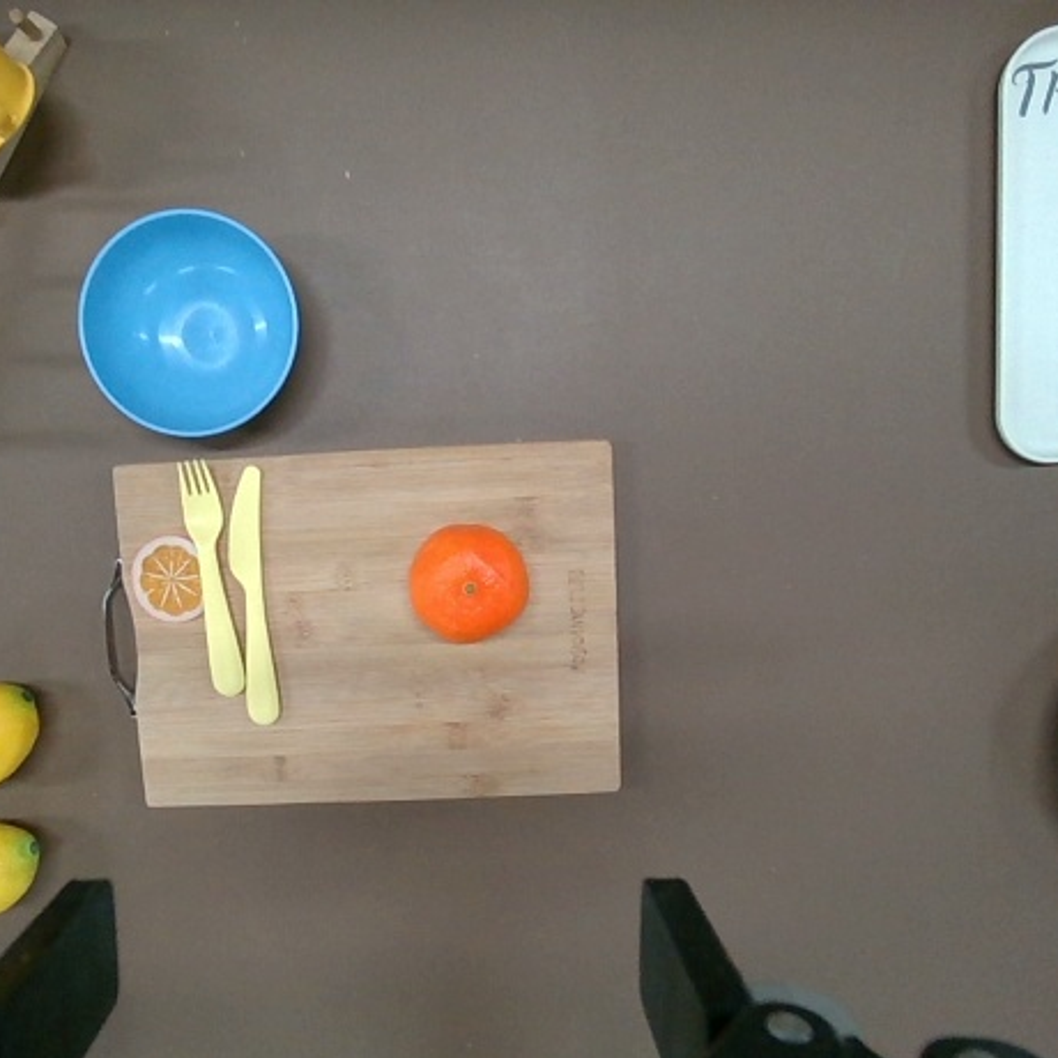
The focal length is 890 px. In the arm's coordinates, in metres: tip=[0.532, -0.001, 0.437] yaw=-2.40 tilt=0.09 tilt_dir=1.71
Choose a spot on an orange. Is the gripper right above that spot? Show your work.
Orange: pixel (465, 585)
Spot straight below the gripper: (452, 566)
Error right in the picture ≈ 0.008 m
Error up in the picture ≈ -0.011 m
Picture right, in the arm's axes = (cos(yaw), sin(yaw)) = (cos(-2.40), sin(-2.40)) = (-0.737, -0.675)
Picture up, in the arm's axes = (-sin(yaw), cos(yaw)) = (0.675, -0.737)
Move = error right × picture right + error up × picture up = 0.008 × (-0.737, -0.675) + (-0.011) × (0.675, -0.737) = (-0.013, 0.003) m
Target = tip + move = (0.532, -0.001) + (-0.013, 0.003) = (0.519, 0.002) m
Length of the move = √((-0.013)² + 0.003²) = 0.013 m
Lined up (within 0.02 m)? 0.013 < 0.02, so yes
